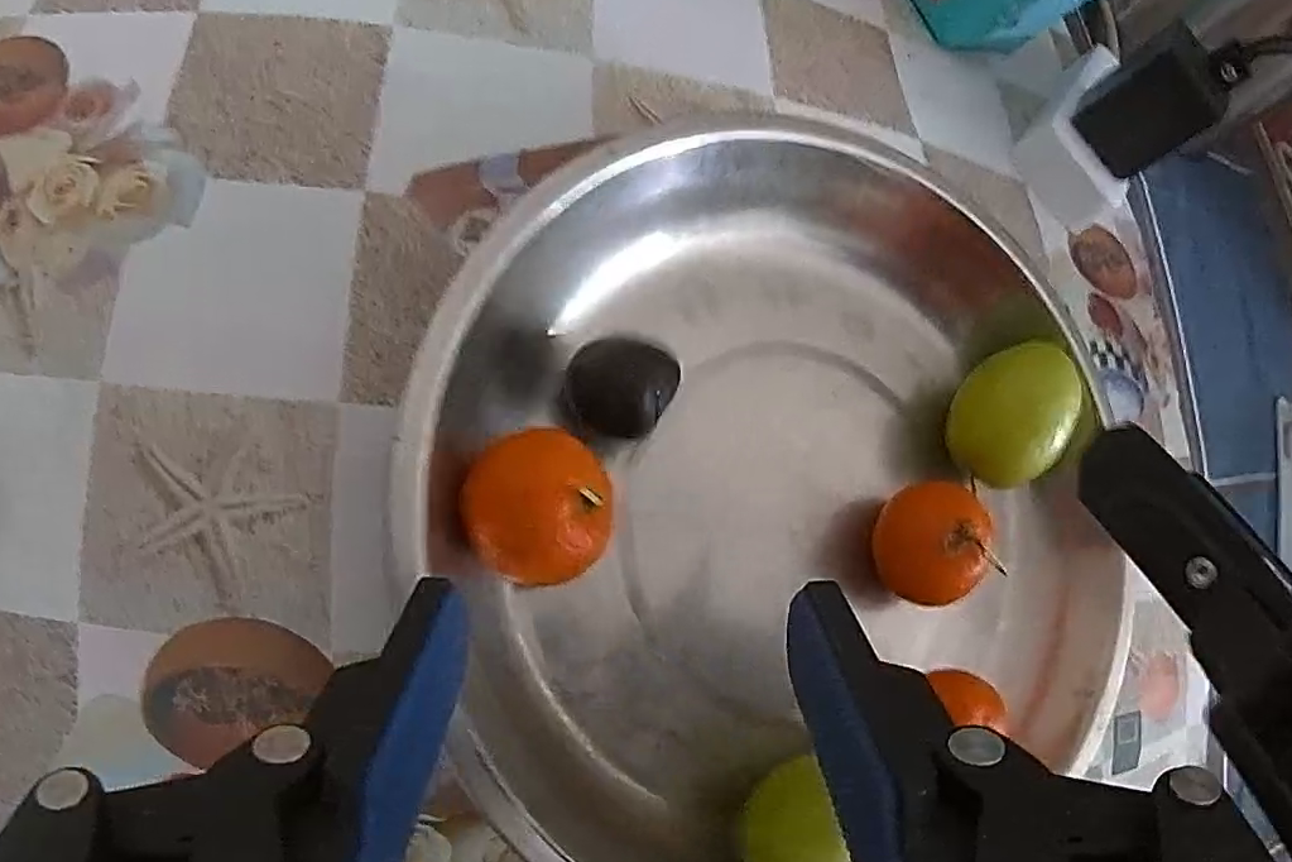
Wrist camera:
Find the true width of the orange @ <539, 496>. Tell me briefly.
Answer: Around 1.3 inches across.
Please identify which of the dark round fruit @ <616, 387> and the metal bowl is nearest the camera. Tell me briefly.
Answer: It looks like the dark round fruit is nearer.
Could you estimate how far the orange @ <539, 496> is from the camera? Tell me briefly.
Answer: Roughly 6.5 inches from the viewpoint.
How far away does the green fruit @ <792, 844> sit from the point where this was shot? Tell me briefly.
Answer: Somewhere near 6.2 inches.
